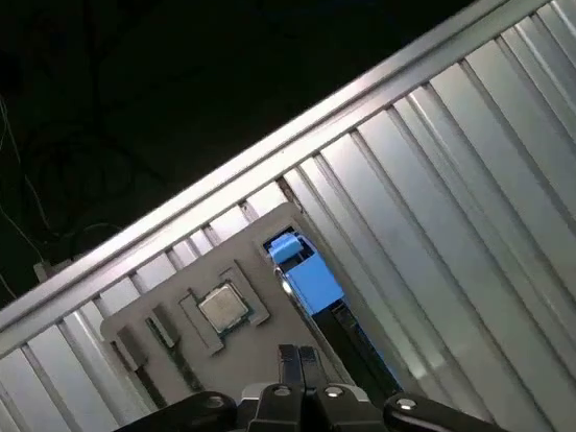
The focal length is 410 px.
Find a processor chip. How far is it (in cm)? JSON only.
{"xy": [223, 309], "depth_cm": 35.4}
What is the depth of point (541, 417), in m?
0.366
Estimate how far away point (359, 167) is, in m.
0.376
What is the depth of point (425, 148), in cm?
37.6
